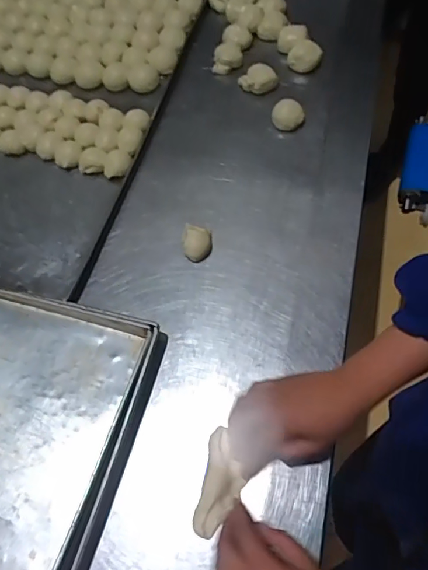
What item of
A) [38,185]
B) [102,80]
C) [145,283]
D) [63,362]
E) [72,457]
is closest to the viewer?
[72,457]

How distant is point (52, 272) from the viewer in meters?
0.638

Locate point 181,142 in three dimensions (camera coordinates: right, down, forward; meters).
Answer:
(-0.051, -0.229, 0.731)

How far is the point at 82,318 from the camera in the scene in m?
0.590

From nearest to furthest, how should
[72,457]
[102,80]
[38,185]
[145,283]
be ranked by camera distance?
[72,457], [145,283], [38,185], [102,80]

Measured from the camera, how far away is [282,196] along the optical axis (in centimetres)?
67.0

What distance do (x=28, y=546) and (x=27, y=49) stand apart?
77.7 cm

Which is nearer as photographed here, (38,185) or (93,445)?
(93,445)

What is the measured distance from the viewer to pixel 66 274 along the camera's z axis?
0.634m

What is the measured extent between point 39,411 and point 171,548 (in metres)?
0.213

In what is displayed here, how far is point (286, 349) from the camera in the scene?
56.7 centimetres

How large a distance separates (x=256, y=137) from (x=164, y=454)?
488mm

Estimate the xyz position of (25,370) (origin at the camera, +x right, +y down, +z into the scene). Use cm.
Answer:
(-23.1, 10.5, 56.2)

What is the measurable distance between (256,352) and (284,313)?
6.4 centimetres

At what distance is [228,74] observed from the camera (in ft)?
2.583

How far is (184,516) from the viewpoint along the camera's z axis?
0.492m

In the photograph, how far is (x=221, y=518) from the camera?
1.580 ft

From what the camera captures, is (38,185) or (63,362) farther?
(38,185)

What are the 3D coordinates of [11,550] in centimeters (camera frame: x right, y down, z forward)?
(-20.7, 27.2, 46.7)

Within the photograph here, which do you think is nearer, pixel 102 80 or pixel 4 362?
pixel 4 362

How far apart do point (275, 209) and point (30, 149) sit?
39.9cm

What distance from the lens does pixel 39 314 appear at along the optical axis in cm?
59.4

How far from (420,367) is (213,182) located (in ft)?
1.299
